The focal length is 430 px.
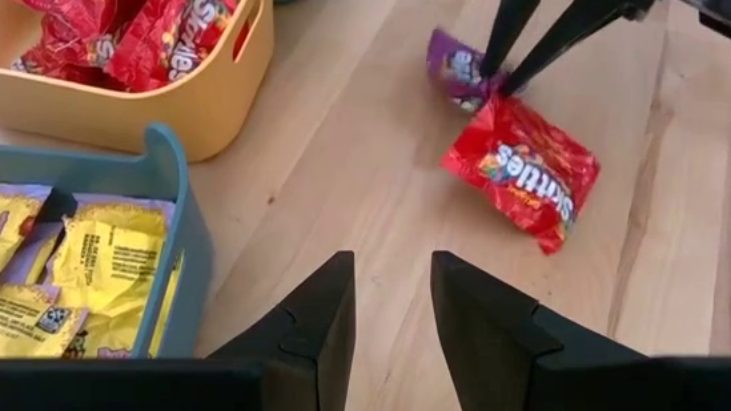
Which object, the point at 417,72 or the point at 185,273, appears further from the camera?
the point at 417,72

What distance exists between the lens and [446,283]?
92 millimetres

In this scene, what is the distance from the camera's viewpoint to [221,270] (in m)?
0.228

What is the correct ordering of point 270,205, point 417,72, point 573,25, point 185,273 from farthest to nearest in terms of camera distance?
1. point 417,72
2. point 270,205
3. point 573,25
4. point 185,273

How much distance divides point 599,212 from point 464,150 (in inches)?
3.36

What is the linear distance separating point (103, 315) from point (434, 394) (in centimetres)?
15.7

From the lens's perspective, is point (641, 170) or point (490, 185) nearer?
point (490, 185)

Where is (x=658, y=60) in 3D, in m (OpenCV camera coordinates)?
(0.200, -0.099, 0.295)

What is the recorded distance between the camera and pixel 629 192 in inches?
9.86

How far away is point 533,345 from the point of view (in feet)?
0.203

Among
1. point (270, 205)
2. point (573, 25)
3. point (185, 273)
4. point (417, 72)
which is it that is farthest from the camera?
point (417, 72)

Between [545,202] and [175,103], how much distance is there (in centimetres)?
18.6

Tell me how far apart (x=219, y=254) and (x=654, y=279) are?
231mm

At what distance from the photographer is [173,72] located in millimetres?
232

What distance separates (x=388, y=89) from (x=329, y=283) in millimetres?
218

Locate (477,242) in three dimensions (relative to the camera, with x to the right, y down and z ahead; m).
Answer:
(0.060, 0.020, 0.236)

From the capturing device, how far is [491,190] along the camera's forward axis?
0.227m

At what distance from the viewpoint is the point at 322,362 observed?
65mm

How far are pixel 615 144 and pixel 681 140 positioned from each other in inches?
1.62

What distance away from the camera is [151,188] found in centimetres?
21.8

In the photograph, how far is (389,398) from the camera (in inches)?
7.95

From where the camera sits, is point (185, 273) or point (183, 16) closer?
point (185, 273)

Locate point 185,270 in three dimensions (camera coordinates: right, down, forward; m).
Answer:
(-0.078, 0.028, 0.185)
